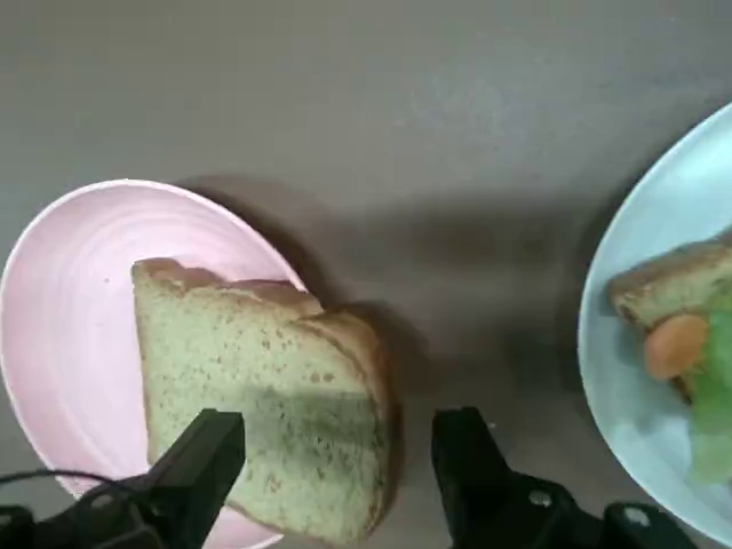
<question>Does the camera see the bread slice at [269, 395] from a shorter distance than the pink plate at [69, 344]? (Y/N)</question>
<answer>Y</answer>
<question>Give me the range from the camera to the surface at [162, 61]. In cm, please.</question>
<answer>21.2cm from the camera.</answer>
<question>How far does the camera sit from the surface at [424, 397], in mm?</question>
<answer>Somewhere near 214mm.</answer>
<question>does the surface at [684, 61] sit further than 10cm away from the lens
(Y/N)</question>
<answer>Y</answer>
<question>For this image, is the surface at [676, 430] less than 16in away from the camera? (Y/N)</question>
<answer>Y</answer>
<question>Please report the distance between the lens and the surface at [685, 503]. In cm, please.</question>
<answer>The surface at [685, 503] sits about 17.2cm away.</answer>
